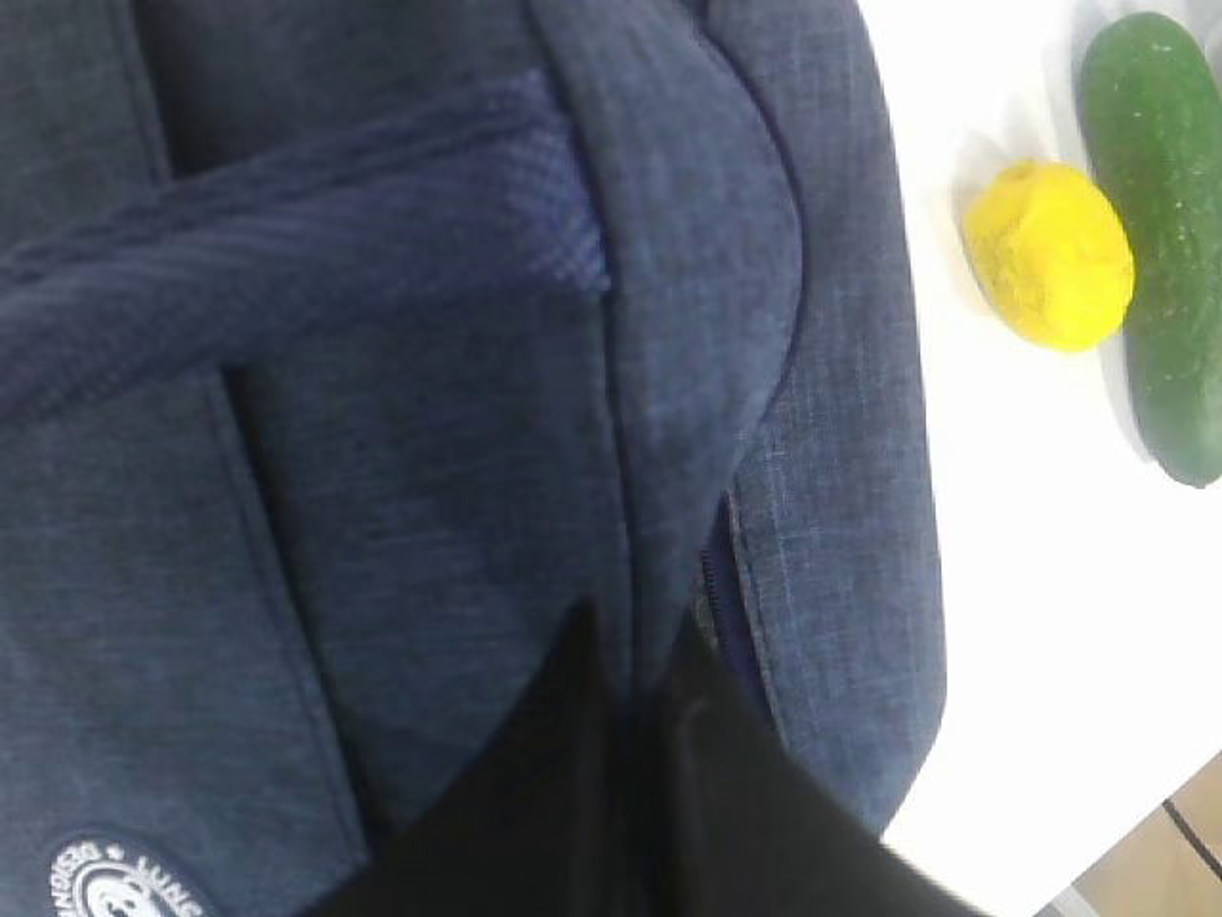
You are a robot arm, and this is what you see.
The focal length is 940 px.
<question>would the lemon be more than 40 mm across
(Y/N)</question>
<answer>Y</answer>
